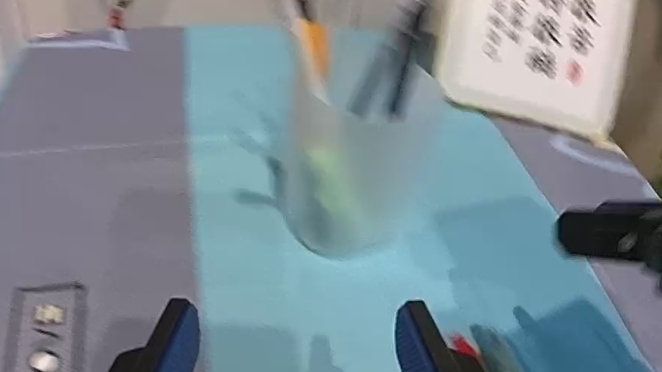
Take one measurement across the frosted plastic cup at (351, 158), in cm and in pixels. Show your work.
Physical size ≈ 7.2 cm
Endpoints: (286, 149), (424, 169)
Size in the image = sqrt((424 - 286)^2 + (169 - 149)^2) = 139 px
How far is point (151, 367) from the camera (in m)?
0.087
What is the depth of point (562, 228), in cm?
15.4
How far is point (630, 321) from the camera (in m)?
0.239
